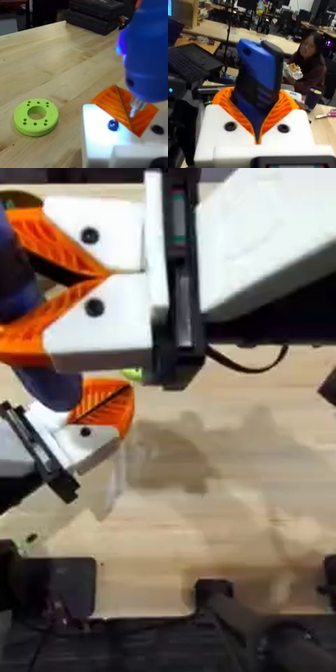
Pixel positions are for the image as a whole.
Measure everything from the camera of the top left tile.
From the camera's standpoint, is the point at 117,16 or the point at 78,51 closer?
the point at 78,51

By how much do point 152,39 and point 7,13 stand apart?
164.9 centimetres

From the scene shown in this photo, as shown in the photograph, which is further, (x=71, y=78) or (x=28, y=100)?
(x=71, y=78)

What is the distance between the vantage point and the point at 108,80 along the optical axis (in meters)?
0.509

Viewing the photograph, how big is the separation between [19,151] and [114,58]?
0.459 meters

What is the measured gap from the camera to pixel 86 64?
56.7cm

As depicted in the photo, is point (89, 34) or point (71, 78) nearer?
point (71, 78)

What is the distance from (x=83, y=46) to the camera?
66.9 centimetres

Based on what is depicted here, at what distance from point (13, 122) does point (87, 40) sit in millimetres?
496

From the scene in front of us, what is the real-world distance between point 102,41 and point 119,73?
24.2 cm

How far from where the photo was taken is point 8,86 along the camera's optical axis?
412 mm

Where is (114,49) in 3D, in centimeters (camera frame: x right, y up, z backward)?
(13.0, 14.6, -72.4)

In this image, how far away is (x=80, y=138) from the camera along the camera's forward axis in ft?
1.087

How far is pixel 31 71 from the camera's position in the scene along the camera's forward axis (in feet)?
1.584

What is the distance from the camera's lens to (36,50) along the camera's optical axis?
58.7 cm

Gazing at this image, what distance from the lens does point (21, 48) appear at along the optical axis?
1.889ft

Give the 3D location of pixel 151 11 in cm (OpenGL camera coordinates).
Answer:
(4.0, 4.3, -10.2)
